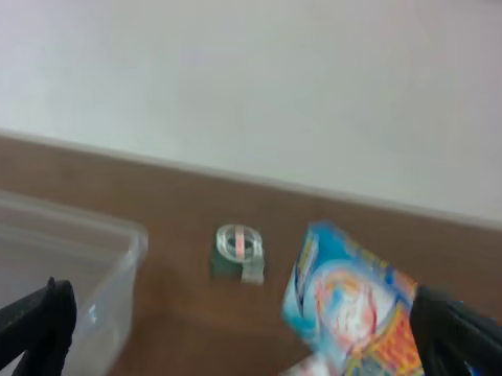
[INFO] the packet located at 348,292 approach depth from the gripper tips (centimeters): 14.7
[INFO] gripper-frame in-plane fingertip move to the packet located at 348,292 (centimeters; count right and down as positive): (8.7, 12.5)
